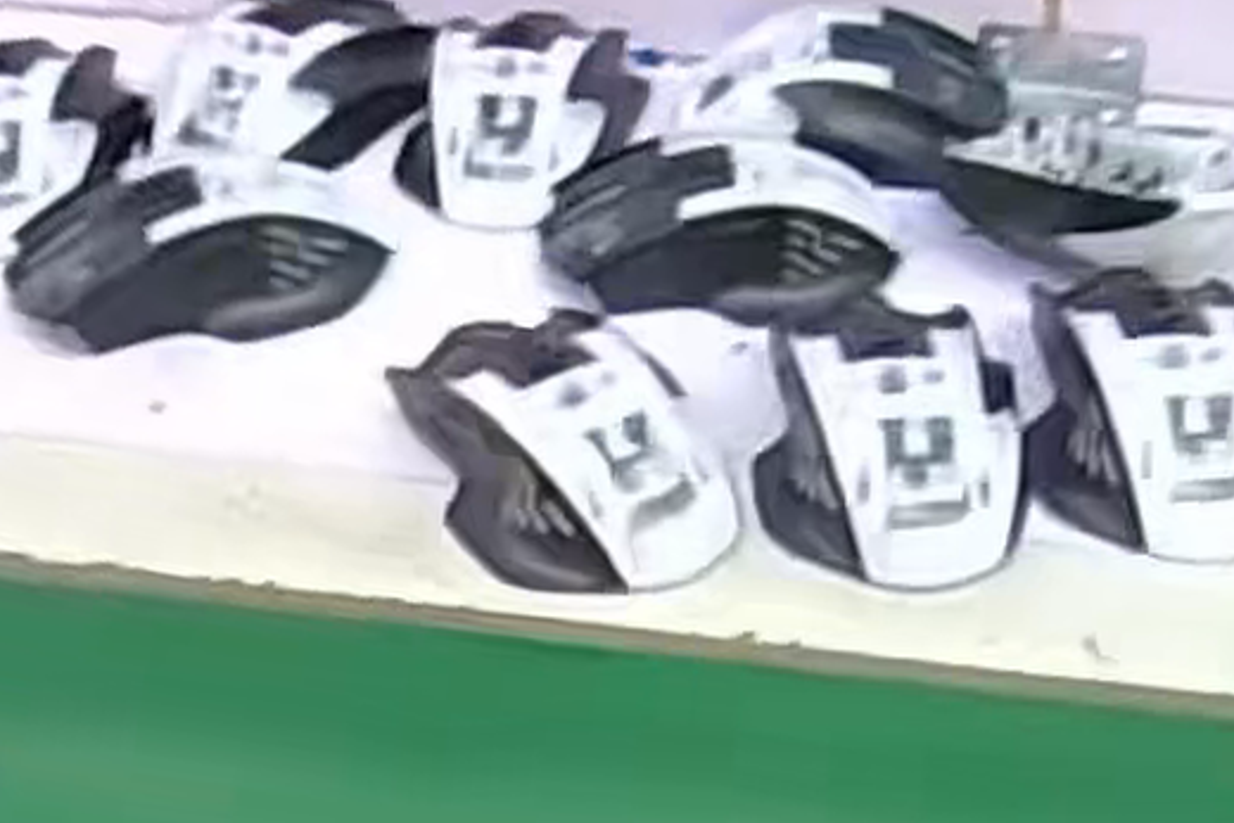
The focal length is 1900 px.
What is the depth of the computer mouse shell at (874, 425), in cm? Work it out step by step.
Opposite edges: (882, 296), (882, 588)
Actual size ≈ 8.0 cm
Apparent size = 588 - 296 = 292 px
Distance = focal length · actual size / apparent size = 1900 · 8.0 / 292 = 52.1 cm
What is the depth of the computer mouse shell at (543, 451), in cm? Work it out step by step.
Opposite edges: (505, 321), (621, 595)
Actual size ≈ 8.2 cm
Apparent size = √((621 - 505)² + (595 - 321)²) = 298 px
Distance = focal length · actual size / apparent size = 1900 · 8.2 / 298 = 52.3 cm
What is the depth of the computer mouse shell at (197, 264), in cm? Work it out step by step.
Opposite edges: (3, 274), (394, 247)
Actual size ≈ 12.2 cm
Apparent size = √((394 - 3)² + (274 - 247)²) = 392 px
Distance = focal length · actual size / apparent size = 1900 · 12.2 / 392 = 59.1 cm
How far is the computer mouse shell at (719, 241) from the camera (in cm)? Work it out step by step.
Opposite edges: (537, 234), (899, 252)
Actual size ≈ 11.4 cm
Apparent size = √((899 - 537)² + (252 - 234)²) = 362 px
Distance = focal length · actual size / apparent size = 1900 · 11.4 / 362 = 59.8 cm
